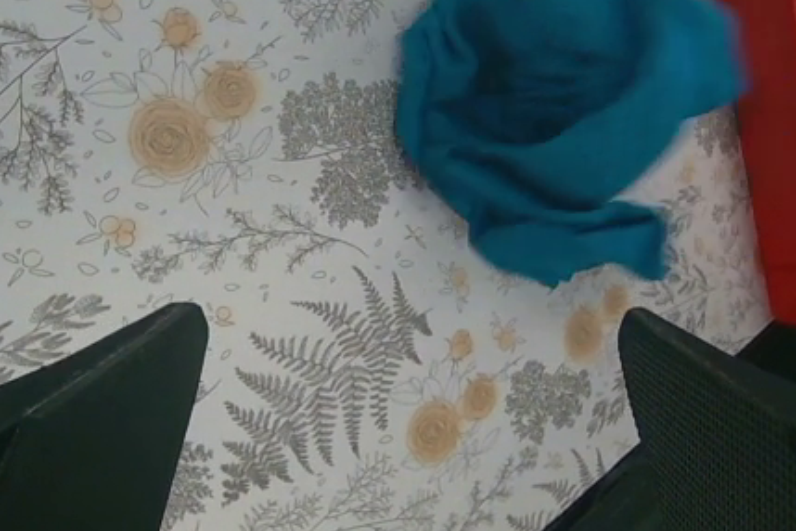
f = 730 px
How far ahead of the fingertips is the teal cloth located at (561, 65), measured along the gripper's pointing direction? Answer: Roughly 24.4 centimeters.
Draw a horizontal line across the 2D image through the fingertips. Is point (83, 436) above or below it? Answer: Below.
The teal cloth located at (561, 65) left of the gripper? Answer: No.
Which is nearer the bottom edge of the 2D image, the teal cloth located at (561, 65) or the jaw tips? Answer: The jaw tips.
